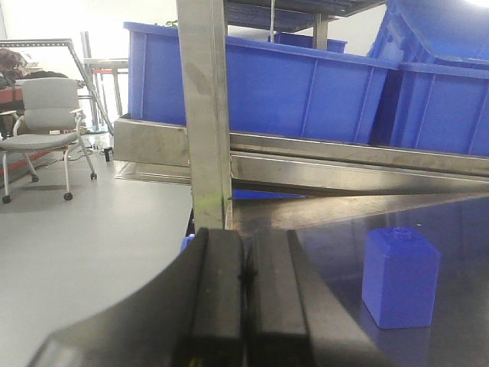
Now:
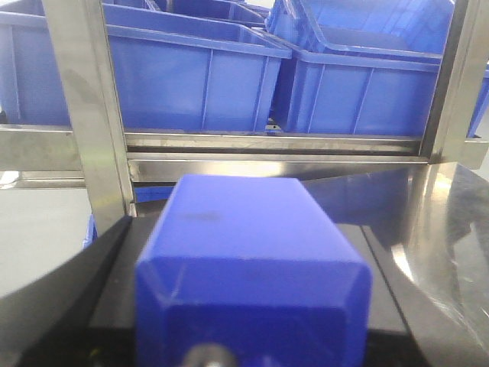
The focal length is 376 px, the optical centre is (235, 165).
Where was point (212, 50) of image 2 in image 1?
[316, 60]
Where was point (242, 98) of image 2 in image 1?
[344, 109]
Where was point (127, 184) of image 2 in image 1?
[228, 181]
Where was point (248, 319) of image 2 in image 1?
out of view
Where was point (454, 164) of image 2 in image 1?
out of view
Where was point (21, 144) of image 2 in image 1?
[140, 136]
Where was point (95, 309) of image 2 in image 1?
on the gripper
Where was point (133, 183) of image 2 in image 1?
[232, 179]
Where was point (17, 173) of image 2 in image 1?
[132, 165]
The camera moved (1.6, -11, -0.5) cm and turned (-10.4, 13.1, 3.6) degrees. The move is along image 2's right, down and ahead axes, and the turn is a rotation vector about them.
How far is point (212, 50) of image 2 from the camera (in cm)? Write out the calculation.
Same point in image 1: (316, 60)
Lens distortion: small
Corrected for the turn = (316, 60) rotated by (10.4, -13.1, -3.6) degrees = (222, -18)
Disparity in y = -18 − 50 = -68 px
Pixels from centre = -18 − 165 = -183 px
Depth = (focal length × move down − pixels from centre × move ahead) ÷ disparity = (376 × (-11) − (-183) × (-0.5)) ÷ (-68) = (-4136 − 91.5) ÷ (-68) = -4227.5 ÷ (-68) = 62.2 cm
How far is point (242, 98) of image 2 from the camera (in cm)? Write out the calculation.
Same point in image 1: (344, 109)
Lens distortion: small
Corrected for the turn = (344, 109) rotated by (10.4, -13.1, -3.6) degrees = (252, 36)
Disparity in y = 36 − 98 = -62 px
Pixels from centre = 36 − 165 = -129 px
Depth = (focal length × move down − pixels from centre × move ahead) ÷ disparity = (376 × (-11) − (-129) × (-0.5)) ÷ (-62) = (-4136 − 64.5) ÷ (-62) = -4200.5 ÷ (-62) = 67.8 cm
